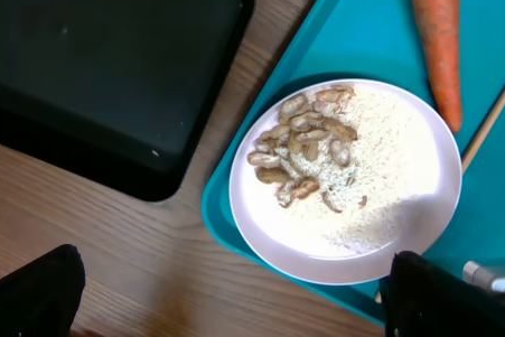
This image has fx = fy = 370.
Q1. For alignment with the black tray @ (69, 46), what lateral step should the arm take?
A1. Left by 13.2 centimeters

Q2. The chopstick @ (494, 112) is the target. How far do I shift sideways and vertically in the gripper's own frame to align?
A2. Right by 20.5 centimeters; down by 3.7 centimeters

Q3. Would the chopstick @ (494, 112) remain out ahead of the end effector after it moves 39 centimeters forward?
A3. No

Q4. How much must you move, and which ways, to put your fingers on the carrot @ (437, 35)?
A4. Right by 13.9 centimeters; up by 2.5 centimeters; forward by 18.5 centimeters

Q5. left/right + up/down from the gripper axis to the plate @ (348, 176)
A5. Right by 9.1 centimeters; down by 8.7 centimeters

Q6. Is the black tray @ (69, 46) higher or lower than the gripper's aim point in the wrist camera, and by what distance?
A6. Up by 1.0 centimeters

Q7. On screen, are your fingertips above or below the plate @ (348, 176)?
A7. Below

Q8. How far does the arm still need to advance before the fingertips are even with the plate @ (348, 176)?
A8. 18.0 centimeters

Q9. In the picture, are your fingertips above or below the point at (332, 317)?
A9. Above

